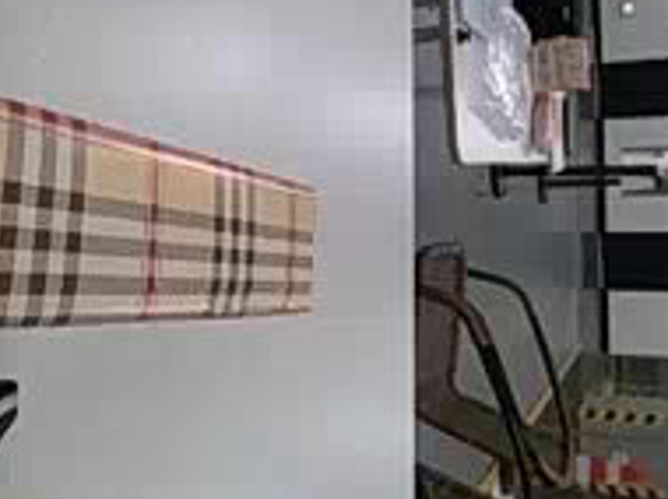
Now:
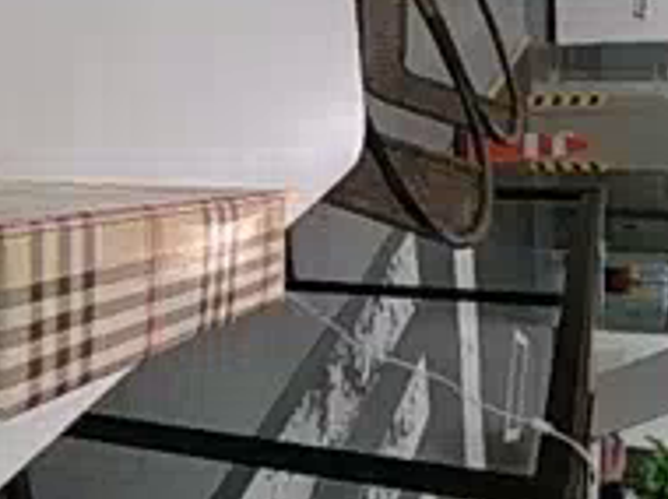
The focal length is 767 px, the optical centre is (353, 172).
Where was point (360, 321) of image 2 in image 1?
out of view
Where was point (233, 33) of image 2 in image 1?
[290, 457]
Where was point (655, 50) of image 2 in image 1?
out of view
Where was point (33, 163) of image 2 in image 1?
out of view
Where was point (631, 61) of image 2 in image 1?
out of view
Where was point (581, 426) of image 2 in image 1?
out of view
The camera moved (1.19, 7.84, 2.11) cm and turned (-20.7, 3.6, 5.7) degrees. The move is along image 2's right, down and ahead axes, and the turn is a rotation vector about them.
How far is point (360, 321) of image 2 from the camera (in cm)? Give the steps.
Same point in image 1: out of view, so can't triangulate
Estimated depth: about 309.7 cm
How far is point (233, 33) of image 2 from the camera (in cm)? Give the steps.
Same point in image 1: (290, 457)
Lens distortion: small
With the camera's turn undone = (290, 457) rotated by (20.7, -3.6, -5.7) degrees = (260, 176)
Shift in y = 176 - 33 = 143 px
Pixels from centre = 176 - 172 = 4 px
Depth = (focal length * move down - pixels from centre * move ahead) / shift = (767 * 7.84 - 4 * 2.11) / 143 = (6013.28 - 8.44) / 143 = 6004.84 / 143 = 42.0 cm
